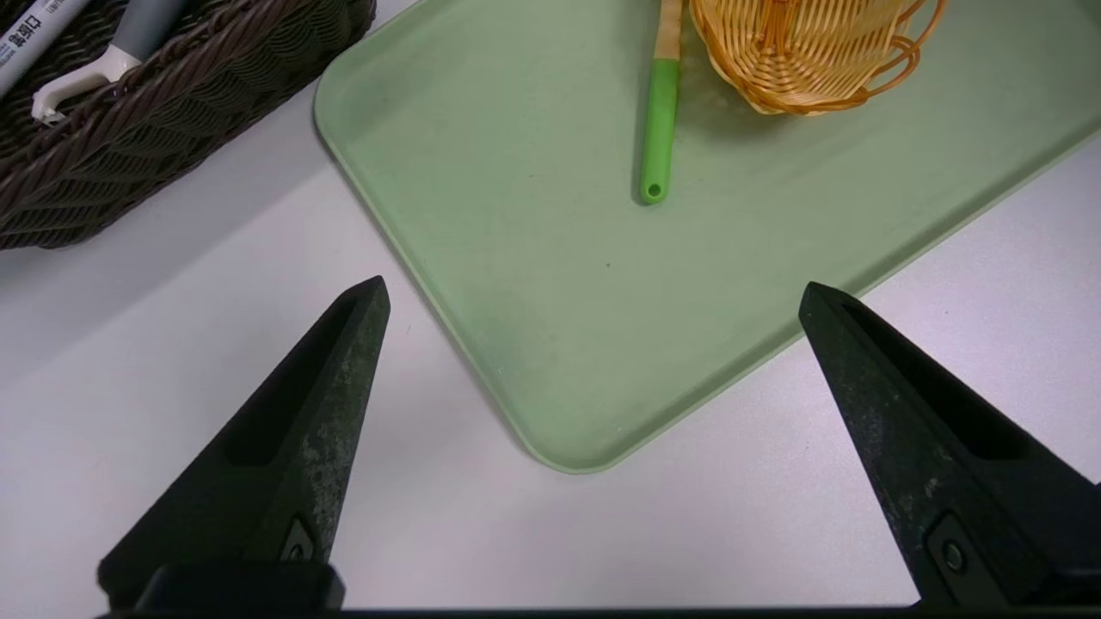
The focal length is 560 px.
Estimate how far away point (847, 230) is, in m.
0.29
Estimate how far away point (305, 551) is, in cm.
7.9
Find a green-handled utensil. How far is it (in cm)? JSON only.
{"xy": [667, 48], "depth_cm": 29.2}
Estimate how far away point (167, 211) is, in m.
0.33
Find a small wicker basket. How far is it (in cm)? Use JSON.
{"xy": [801, 52], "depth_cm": 28.4}
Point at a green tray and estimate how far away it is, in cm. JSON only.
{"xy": [617, 302], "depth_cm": 29.7}
